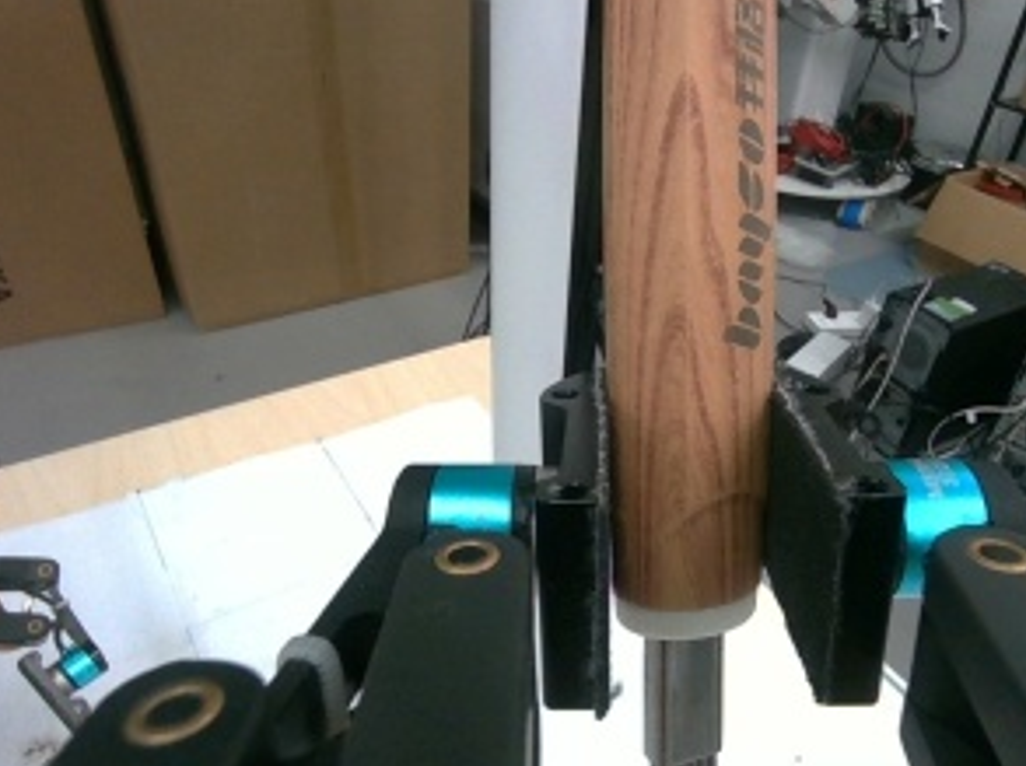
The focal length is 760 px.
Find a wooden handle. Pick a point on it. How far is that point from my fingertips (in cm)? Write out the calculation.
Where the fingertips would meet: pixel (665, 452), depth ≈ 11.2 cm
Wooden handle: pixel (660, 295), depth ≈ 9.2 cm
Ahead = object depth − fingertip depth = 9.2 − 11.2 = -2.0 cm
Right of the fingertips ≈ -0.2 cm
Down from the fingertips ≈ -2.0 cm
Total distance = √(ahead² + right² + down²) = √((-2.0)² + (-0.2)² + (-2.0)²) = 2.8 cm
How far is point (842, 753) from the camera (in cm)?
43.3
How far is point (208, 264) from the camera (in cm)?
171.2
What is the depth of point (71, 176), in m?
1.561
